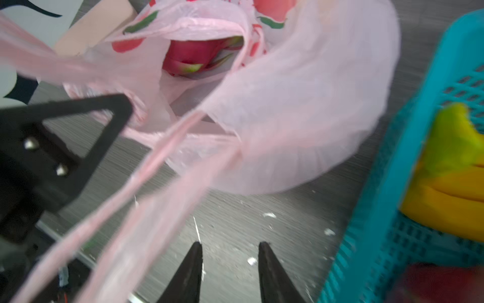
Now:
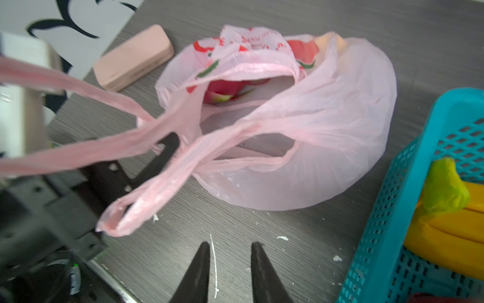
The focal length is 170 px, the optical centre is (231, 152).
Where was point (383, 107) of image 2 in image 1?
[376, 48]
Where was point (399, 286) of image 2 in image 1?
[397, 256]
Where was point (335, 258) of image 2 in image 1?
[327, 232]
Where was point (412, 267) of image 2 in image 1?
[412, 236]
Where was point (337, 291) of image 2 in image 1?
[328, 265]
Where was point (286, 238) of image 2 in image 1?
[274, 215]
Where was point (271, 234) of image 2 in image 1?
[257, 212]
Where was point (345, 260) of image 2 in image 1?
[337, 234]
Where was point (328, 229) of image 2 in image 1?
[318, 202]
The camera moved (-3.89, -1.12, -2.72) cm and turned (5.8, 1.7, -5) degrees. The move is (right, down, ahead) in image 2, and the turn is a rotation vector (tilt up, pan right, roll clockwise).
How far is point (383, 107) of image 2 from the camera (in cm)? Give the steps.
Match in image 1: (376, 48)
Lens distortion: small, but non-square pixels can throw off triangulation
Depth by eye ≈ 17.7 cm
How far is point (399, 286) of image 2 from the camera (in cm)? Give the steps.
Match in image 1: (397, 256)
Lens distortion: small, but non-square pixels can throw off triangulation
Depth by eye ≈ 21.7 cm
